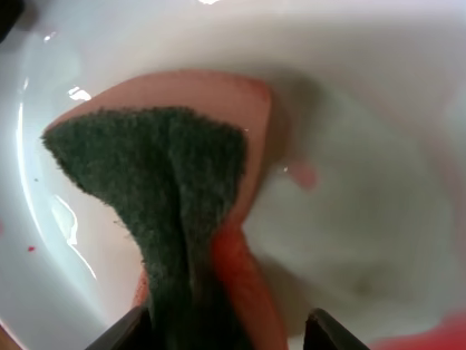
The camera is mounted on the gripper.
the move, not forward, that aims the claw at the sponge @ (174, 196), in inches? 0.4 inches to the left; 1.5 inches up.
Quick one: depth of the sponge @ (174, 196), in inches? 3.0 inches.
